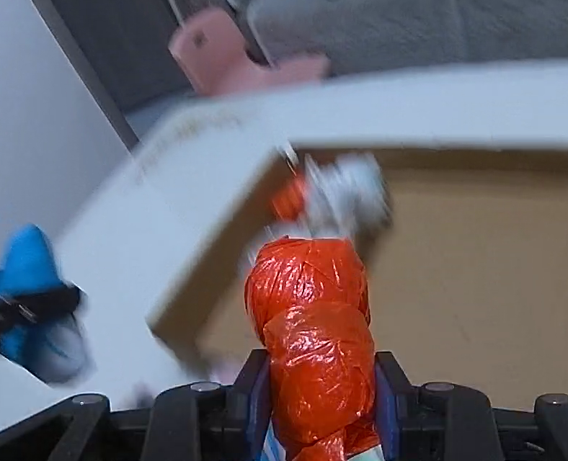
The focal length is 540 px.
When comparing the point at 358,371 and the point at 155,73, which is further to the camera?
the point at 155,73

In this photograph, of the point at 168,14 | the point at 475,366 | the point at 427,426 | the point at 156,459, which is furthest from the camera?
the point at 168,14

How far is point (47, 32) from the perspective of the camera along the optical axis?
149.4cm

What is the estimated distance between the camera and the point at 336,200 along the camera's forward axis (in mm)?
441

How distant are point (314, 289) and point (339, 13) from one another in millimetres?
1274

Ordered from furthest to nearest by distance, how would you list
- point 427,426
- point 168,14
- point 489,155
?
point 168,14 > point 489,155 > point 427,426

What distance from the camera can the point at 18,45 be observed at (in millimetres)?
1416

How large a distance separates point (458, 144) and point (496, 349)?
171 mm

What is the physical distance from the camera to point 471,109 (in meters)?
0.521

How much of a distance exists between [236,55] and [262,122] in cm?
80.2

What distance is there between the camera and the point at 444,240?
1.338ft

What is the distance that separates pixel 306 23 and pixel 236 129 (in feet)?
2.449

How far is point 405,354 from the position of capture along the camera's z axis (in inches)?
13.91

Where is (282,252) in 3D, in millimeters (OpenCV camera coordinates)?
(0, 6, 148)

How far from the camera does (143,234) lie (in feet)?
2.054

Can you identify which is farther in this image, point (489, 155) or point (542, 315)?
point (489, 155)

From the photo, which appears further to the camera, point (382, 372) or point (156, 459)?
point (382, 372)

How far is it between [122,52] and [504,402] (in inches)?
94.10

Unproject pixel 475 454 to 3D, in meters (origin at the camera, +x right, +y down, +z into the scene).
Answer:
(0.029, 0.034, 0.073)

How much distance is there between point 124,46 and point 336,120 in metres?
1.985

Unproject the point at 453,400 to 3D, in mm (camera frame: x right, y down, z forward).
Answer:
(32, 32, 95)

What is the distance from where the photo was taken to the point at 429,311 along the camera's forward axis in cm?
36.8

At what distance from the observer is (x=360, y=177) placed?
1.450 ft
